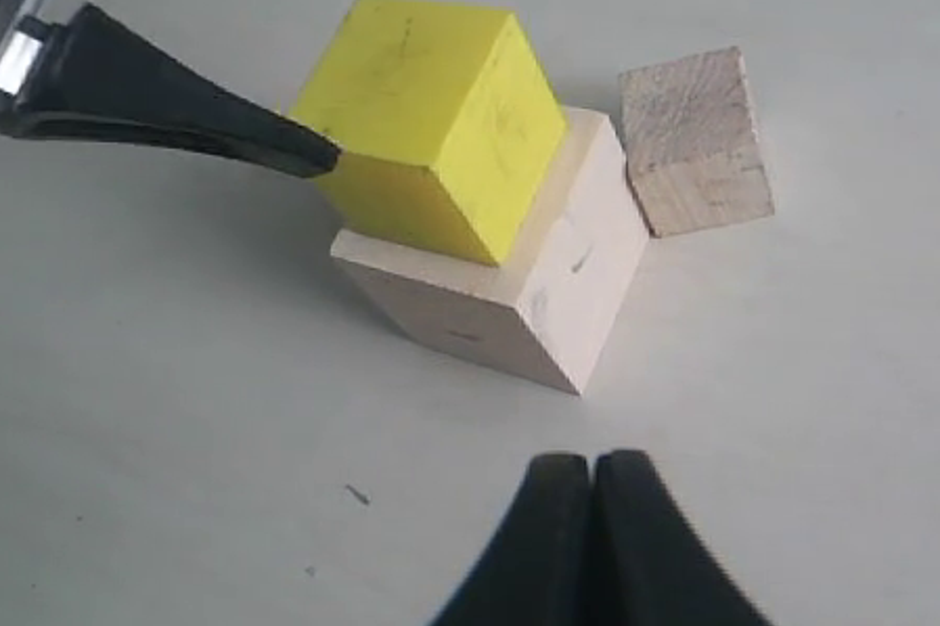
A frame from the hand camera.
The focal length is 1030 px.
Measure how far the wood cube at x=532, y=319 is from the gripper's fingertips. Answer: 23.1 cm.
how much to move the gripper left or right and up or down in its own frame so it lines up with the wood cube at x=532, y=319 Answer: Left 1.4 cm and down 7.4 cm.
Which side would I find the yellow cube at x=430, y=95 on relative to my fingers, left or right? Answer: Left.
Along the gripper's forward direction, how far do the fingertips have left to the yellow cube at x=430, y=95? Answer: 20.7 cm.
